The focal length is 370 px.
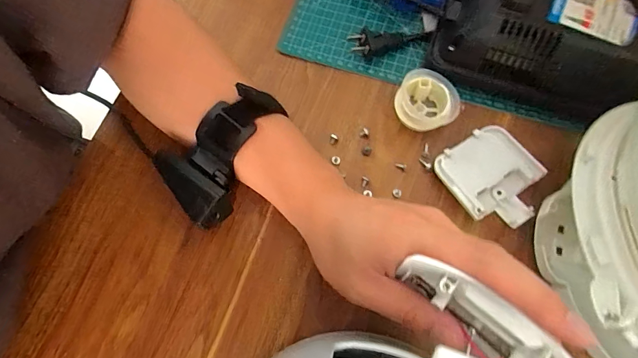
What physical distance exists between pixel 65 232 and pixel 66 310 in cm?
6.2

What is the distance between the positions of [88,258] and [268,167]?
0.17 meters

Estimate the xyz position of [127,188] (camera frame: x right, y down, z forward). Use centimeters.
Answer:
(-16.4, 0.8, 31.7)

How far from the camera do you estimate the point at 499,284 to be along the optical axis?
166 millimetres

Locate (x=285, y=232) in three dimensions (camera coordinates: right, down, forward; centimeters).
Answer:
(-2.8, 4.4, 30.2)

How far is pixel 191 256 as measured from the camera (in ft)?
0.99

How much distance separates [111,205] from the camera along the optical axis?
0.31 meters

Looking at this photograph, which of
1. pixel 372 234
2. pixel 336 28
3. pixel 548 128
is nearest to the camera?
pixel 372 234

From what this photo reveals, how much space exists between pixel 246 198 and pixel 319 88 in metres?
0.12

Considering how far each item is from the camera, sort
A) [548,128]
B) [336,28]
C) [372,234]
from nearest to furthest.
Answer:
1. [372,234]
2. [548,128]
3. [336,28]

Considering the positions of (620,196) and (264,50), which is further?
(264,50)

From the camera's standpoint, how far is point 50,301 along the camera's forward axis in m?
0.29

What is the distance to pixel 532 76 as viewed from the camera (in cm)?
31.4

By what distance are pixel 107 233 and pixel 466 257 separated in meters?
0.28

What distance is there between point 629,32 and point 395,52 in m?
0.18

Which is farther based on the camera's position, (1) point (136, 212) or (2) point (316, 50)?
(2) point (316, 50)

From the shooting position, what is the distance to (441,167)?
0.31m

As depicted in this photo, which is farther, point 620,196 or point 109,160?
point 109,160

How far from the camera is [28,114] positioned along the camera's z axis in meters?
0.23

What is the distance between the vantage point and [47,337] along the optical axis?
283mm

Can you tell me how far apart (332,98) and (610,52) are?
8.69 inches

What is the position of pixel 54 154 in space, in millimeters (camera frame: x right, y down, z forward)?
(-193, -18, 270)

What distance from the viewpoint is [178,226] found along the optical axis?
308 millimetres
